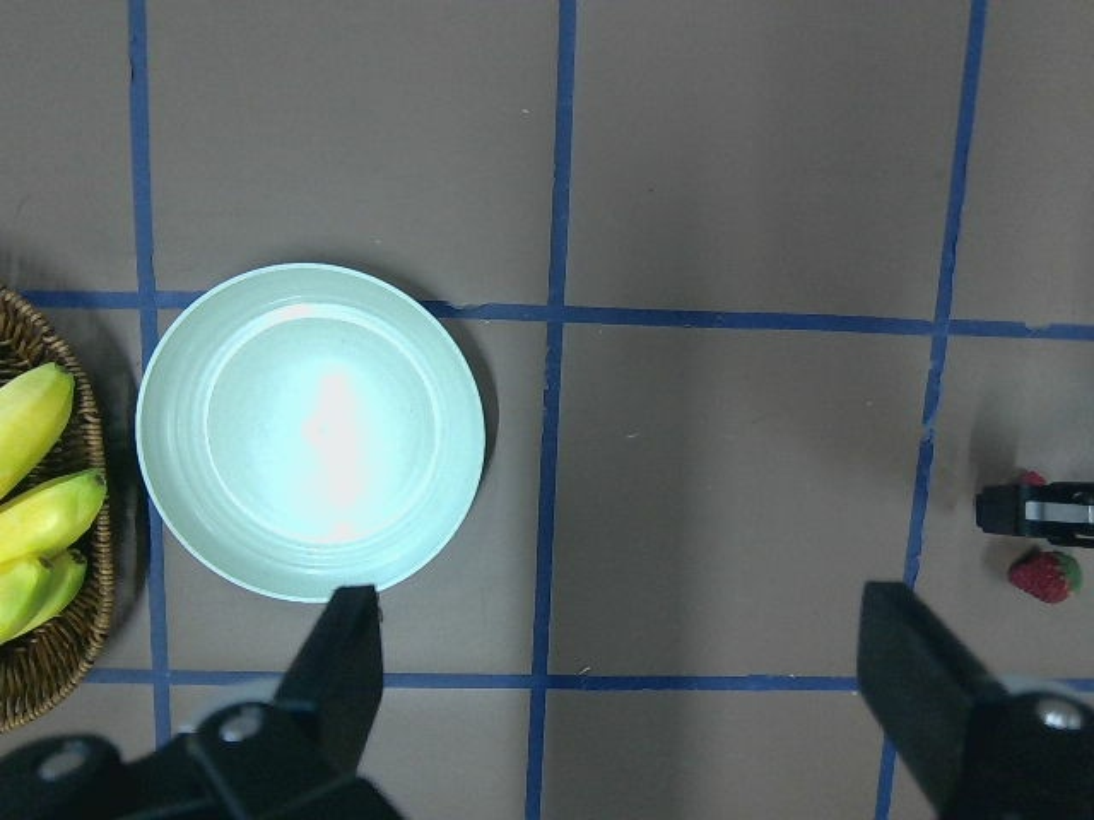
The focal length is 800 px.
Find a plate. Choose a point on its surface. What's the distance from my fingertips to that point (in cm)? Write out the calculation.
Where the fingertips would meet: at (618, 601), depth ≈ 15.9 cm
Plate: at (310, 429), depth ≈ 47.2 cm
Forward = object depth − fingertip depth = 47.2 − 15.9 = 31.3 cm
Right of the fingertips ≈ -16.0 cm
Down from the fingertips ≈ -2.5 cm
Straight-line distance = √(forward² + right² + down²) = √(31.3² + (-16.0)² + (-2.5)²) = 35.2 cm
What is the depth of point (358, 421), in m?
0.473
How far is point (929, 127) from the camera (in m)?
0.468
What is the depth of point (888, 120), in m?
0.467
